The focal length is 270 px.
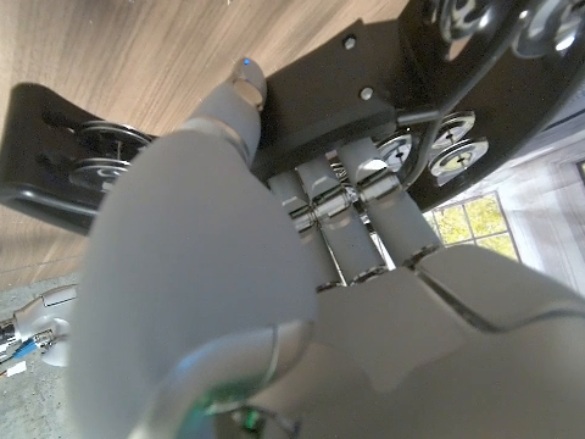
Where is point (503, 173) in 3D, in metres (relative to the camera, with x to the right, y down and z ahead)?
(0.385, -0.076, 0.500)

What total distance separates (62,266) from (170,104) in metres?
0.719

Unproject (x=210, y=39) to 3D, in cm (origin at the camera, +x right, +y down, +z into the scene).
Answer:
(-7.7, -15.3, 25.5)

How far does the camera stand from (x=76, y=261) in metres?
0.762

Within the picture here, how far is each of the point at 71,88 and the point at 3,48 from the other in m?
0.052

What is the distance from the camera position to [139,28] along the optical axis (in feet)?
0.718

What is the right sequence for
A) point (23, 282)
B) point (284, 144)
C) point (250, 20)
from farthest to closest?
point (23, 282)
point (250, 20)
point (284, 144)

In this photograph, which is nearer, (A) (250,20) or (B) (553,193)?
(A) (250,20)

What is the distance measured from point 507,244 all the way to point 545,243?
0.169 feet

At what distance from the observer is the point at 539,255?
472 millimetres

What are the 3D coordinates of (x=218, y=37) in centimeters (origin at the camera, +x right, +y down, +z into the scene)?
(-6.9, -15.6, 25.7)

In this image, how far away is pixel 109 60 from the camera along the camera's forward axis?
9.18 inches

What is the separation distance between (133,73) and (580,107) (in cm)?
64.8

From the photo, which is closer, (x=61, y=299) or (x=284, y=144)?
(x=284, y=144)

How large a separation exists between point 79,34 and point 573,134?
2.211ft

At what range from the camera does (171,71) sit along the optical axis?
0.890ft

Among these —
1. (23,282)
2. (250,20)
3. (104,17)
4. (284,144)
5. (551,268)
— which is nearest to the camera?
(284,144)

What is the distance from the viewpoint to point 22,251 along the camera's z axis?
0.553m

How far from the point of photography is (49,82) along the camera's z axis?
230mm

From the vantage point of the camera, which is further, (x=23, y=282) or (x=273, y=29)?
(x=23, y=282)

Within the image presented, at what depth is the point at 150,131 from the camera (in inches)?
13.71

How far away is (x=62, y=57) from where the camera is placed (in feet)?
0.706

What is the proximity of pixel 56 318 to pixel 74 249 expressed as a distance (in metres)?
0.268
